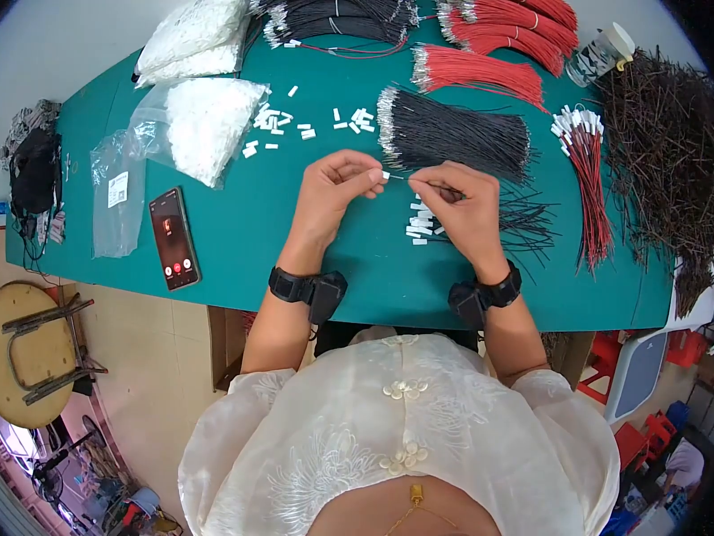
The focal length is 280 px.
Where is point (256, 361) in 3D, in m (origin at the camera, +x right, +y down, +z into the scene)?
(-0.131, 0.123, 0.329)

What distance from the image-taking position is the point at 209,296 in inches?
15.17

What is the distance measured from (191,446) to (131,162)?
1.671 ft

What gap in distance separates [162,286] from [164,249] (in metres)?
0.063

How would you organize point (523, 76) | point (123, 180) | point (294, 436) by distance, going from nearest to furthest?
point (294, 436) < point (523, 76) < point (123, 180)

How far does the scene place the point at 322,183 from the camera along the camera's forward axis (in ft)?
0.924

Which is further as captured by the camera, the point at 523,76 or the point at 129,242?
the point at 129,242

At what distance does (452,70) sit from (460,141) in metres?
0.124

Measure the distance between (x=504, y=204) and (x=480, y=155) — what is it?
0.077m

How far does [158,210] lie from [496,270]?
19.91 inches

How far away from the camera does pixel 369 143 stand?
13.83 inches

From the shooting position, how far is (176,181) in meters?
0.369

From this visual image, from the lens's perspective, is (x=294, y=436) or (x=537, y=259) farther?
(x=537, y=259)

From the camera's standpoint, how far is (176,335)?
3.860 ft

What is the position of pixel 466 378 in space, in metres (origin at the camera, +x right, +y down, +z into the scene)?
(0.115, 0.113, 0.253)

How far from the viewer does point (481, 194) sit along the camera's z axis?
23.3 cm

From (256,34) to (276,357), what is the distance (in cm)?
54.8

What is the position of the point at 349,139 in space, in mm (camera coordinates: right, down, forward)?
(-9, -180, 355)

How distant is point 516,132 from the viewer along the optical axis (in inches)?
12.44

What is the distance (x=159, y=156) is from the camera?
33.5cm

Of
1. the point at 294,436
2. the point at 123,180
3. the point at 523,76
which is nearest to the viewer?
the point at 294,436

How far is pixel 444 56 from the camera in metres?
0.308
